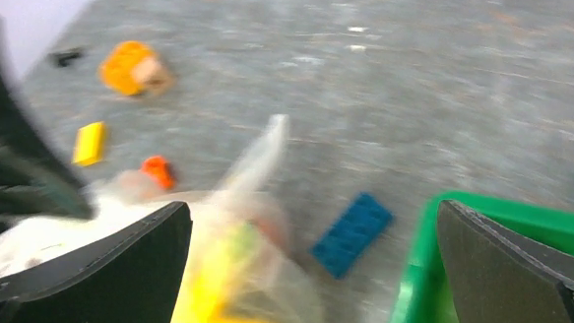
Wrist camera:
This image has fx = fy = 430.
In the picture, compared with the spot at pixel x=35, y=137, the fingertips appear lower.
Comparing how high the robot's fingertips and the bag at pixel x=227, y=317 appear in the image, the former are higher.
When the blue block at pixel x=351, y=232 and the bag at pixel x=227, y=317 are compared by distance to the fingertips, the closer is the bag.
